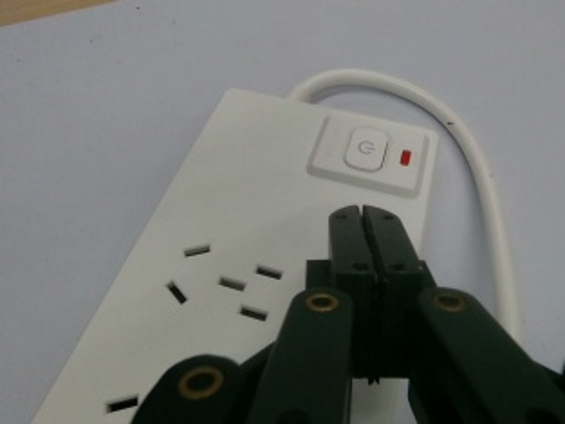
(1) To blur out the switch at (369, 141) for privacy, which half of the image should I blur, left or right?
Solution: right
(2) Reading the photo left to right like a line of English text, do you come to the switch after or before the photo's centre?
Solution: after
